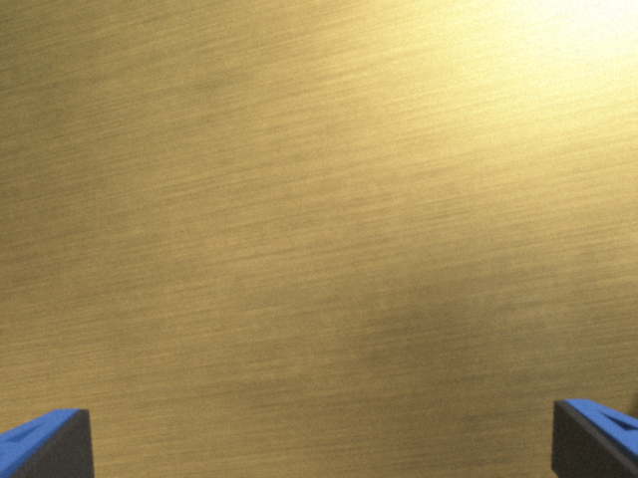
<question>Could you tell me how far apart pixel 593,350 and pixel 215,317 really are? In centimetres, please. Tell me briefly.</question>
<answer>Estimated: 11.1 centimeters.</answer>
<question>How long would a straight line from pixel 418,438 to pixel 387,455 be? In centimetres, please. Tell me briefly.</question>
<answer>About 1.1 centimeters.</answer>
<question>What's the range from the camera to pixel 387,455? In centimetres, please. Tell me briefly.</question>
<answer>I'd estimate 13.7 centimeters.</answer>
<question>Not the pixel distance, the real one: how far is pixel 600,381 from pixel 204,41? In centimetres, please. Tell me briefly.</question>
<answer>I get 15.7 centimeters.</answer>
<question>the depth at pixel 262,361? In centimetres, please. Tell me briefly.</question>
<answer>I'd estimate 14.4 centimeters.</answer>
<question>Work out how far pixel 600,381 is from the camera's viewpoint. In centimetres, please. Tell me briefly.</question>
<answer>Roughly 12.8 centimeters from the viewpoint.</answer>
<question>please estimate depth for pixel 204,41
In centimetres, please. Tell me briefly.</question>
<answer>Looks like 15.0 centimeters.</answer>
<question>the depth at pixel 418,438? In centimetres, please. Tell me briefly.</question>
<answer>Roughly 13.6 centimeters.</answer>
